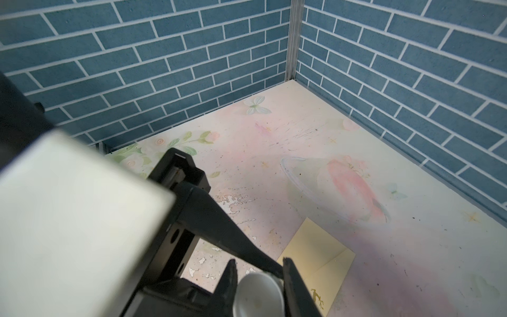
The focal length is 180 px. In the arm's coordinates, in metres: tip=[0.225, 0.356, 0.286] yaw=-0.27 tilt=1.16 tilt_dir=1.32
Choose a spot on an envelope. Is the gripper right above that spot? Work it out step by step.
Envelope: pixel (323, 259)
Where the gripper would land: (256, 270)
Error right in the picture: about 0.122 m
Error up in the picture: about 0.070 m
Picture right, in the arm's axes = (cos(yaw), sin(yaw)) = (cos(-0.27), sin(-0.27)) = (0.964, -0.267)
Picture up, in the arm's axes = (-sin(yaw), cos(yaw)) = (0.267, 0.964)
Move = error right * picture right + error up * picture up = 0.122 * (0.964, -0.267) + 0.070 * (0.267, 0.964) = (0.136, 0.035) m
Target = tip + move = (0.225, 0.356) + (0.136, 0.035) = (0.361, 0.391) m
Distance to move = sqrt(0.136^2 + 0.035^2) = 0.140 m
Lined up (within 0.02 m)? 0.140 >= 0.02, so no
